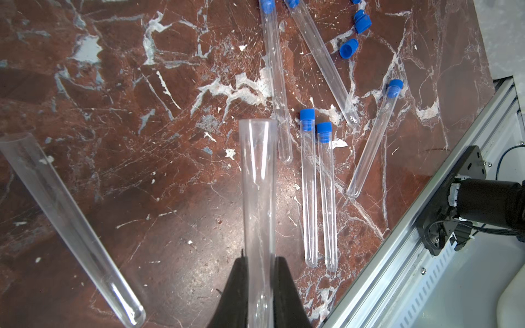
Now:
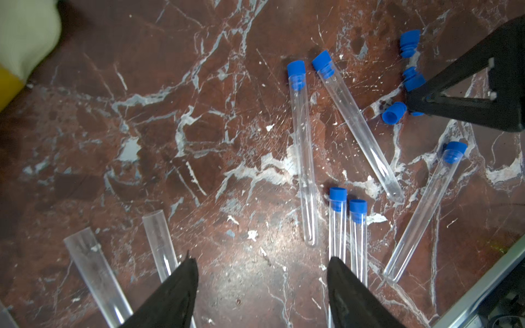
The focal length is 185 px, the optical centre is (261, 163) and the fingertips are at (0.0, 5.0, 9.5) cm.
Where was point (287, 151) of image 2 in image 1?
[260, 73]
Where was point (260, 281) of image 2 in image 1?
[240, 200]
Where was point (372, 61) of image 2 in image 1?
[329, 2]
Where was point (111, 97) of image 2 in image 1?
out of view
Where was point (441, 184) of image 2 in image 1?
[386, 117]
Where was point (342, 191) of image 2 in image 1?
[311, 110]
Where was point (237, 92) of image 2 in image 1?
[208, 7]
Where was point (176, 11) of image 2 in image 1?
out of view
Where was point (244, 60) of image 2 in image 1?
out of view
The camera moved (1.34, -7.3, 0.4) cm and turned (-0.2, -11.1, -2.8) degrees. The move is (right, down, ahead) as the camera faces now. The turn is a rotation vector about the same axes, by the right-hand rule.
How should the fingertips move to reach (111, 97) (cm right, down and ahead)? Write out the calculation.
In image 1: out of view, so can't triangulate
Depth by eye ~ 14.6 cm
Right of the camera ~ -12.0 cm
Down from the camera ~ -4.9 cm
Offset = (right, down, depth) - fingertips = (-12.0, -4.9, 14.6) - (0.0, 5.0, 9.5) = (-12.0, -9.9, 5.1) cm
Between the fingers? no
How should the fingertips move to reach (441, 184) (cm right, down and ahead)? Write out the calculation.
In image 1: (386, 117)
Lens distortion: small
With the camera's turn undone = (386, 117) rotated by (0.2, 11.1, 2.8) degrees = (450, 116)
Parallax in y = 116 - 184 = -68 px
Pixels from centre = 116 - 163 = -47 px
Depth = (focal length * move down - pixels from centre * move ahead) / parallax = (185 * (-7.3) - (-47) * 0.4) / (-68) = (-1350.5 - (-18.8)) / (-68) = -1331.7 / (-68) = 19.6 cm
Right of the camera = (x - centre x) * depth / focal length = (441 - 261) * 19.6 / 185 = 19.1 cm
Down from the camera = (y - centre y) * depth / focal length = (184 - 163) * 19.6 / 185 = 2.2 cm
Offset = (right, down, depth) - fingertips = (19.1, 2.2, 19.6) - (0.0, 5.0, 9.5) = (19.1, -2.8, 10.1) cm
Between the fingers? no
